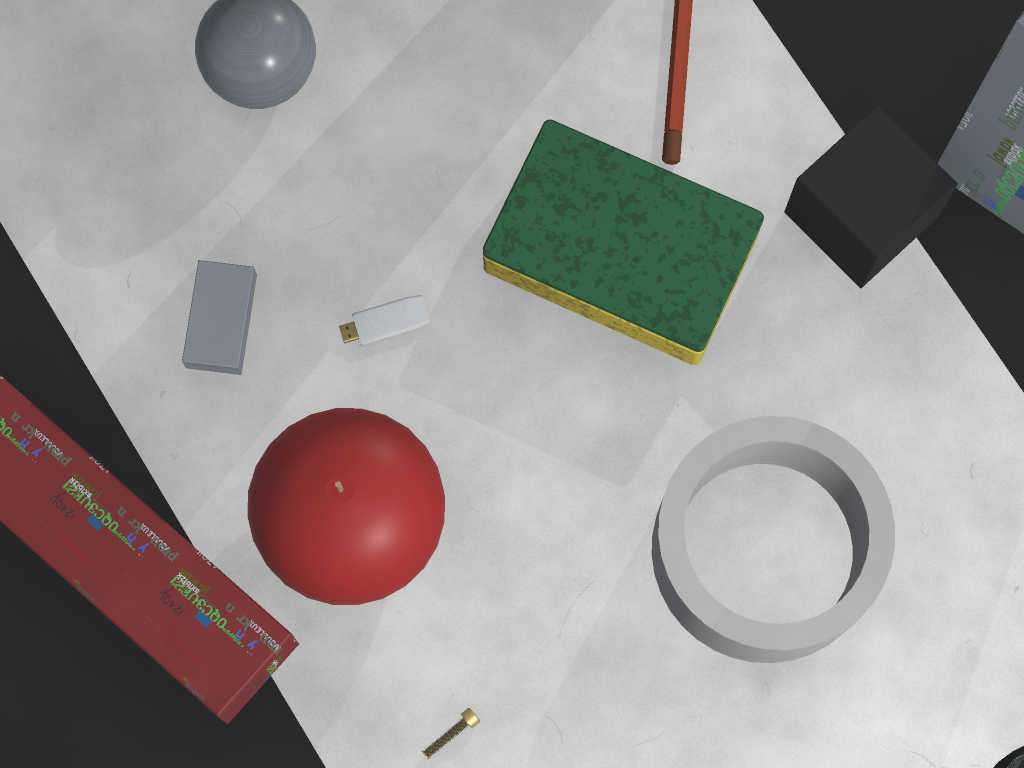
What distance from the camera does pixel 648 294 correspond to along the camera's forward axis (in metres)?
0.987

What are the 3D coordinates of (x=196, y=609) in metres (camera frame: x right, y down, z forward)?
(-0.130, 0.093, 0.950)

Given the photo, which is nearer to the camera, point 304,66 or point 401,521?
point 401,521

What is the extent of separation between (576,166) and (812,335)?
0.420 feet

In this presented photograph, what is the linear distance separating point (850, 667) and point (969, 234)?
20.2 centimetres

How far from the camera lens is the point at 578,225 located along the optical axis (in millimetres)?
994

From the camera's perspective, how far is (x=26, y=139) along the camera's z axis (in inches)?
40.76

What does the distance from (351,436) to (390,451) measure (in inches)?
0.66

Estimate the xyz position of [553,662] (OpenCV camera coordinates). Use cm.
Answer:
(1.8, 11.8, 98.1)

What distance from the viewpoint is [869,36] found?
104.8 cm

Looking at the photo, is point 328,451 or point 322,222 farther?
point 322,222

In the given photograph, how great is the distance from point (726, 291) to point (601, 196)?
6.8 centimetres

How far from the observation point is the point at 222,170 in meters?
1.032

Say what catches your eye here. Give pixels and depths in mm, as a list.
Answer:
- bolt (450,733): 969 mm
- cube (869,196): 978 mm

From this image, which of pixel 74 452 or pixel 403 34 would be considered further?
pixel 403 34

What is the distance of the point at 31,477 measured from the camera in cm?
96.3

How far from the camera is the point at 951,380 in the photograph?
1.010 meters

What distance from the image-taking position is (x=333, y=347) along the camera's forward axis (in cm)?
101.3
